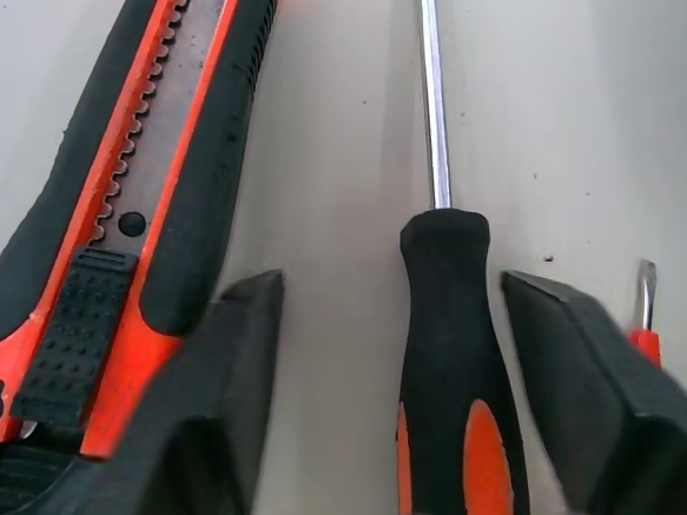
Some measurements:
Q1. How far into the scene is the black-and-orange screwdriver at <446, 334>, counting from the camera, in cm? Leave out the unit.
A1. 8.8

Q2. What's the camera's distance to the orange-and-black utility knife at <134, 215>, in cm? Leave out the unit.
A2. 9.6

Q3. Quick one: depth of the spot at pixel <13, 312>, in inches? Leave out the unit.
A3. 3.2

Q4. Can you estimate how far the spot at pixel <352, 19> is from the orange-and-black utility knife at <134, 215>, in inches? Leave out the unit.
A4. 3.0

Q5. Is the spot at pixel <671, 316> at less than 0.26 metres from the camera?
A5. Yes

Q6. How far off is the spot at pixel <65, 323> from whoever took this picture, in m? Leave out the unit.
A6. 0.081

